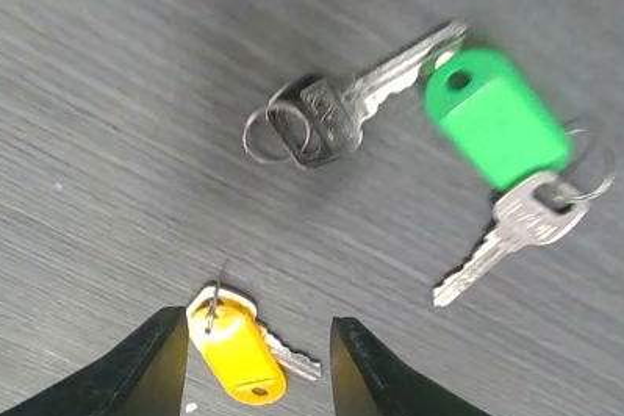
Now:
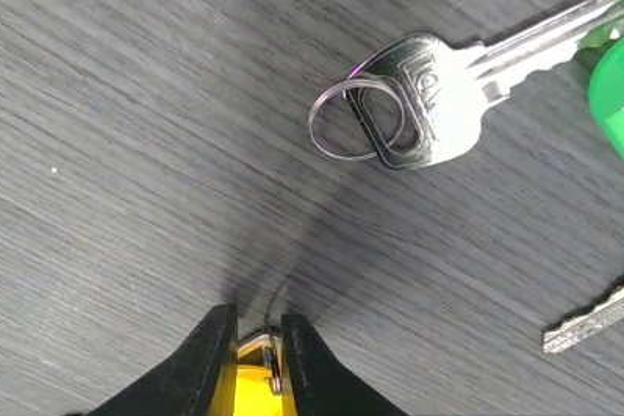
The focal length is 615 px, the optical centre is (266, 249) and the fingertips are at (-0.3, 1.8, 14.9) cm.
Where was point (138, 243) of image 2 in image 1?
[123, 240]
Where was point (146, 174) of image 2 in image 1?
[128, 184]
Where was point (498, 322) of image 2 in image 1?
[398, 284]
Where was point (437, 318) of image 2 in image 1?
[353, 285]
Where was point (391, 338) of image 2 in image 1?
[321, 305]
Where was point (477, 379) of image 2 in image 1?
[391, 334]
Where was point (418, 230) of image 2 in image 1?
[330, 214]
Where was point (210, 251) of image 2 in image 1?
[178, 242]
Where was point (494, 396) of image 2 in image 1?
[407, 349]
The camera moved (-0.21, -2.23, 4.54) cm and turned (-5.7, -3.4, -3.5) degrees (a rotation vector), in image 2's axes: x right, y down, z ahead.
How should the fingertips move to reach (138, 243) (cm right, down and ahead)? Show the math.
Match in image 1: (123, 240)
Lens distortion: small
With the camera's turn undone = (123, 240) rotated by (5.7, 3.4, 3.5) degrees = (163, 171)
Parallax in y = 171 - 243 = -72 px
Pixels from centre = 171 - 249 = -78 px
Depth = (focal length * move down - pixels from centre * move ahead) / parallax = (615 * (-2.23) - (-78) * 4.54) / (-72) = (-1371.45 - (-354.12)) / (-72) = -1017.33 / (-72) = 14.1 cm
Right of the camera = (x - centre x) * depth / focal length = (138 - 266) * 14.1 / 615 = -2.9 cm
Down from the camera = (y - centre y) * depth / focal length = (243 - 249) * 14.1 / 615 = -0.1 cm
Offset = (right, down, depth) - fingertips = (-2.9, -0.1, 14.1) - (-0.3, 1.8, 14.9) = (-2.6, -1.9, -0.8) cm
Between the fingers? maybe
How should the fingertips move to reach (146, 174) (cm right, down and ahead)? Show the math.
Match in image 1: (128, 184)
Lens distortion: small
With the camera's turn undone = (128, 184) rotated by (5.7, 3.4, 3.5) degrees = (170, 115)
Parallax in y = 115 - 174 = -59 px
Pixels from centre = 115 - 249 = -134 px
Depth = (focal length * move down - pixels from centre * move ahead) / parallax = (615 * (-2.23) - (-134) * 4.54) / (-59) = (-1371.45 - (-608.36)) / (-59) = -763.09 / (-59) = 12.9 cm
Right of the camera = (x - centre x) * depth / focal length = (146 - 266) * 12.9 / 615 = -2.5 cm
Down from the camera = (y - centre y) * depth / focal length = (174 - 249) * 12.9 / 615 = -1.6 cm
Offset = (right, down, depth) - fingertips = (-2.5, -1.6, 12.9) - (-0.3, 1.8, 14.9) = (-2.2, -3.4, -2.0) cm
Between the fingers? no
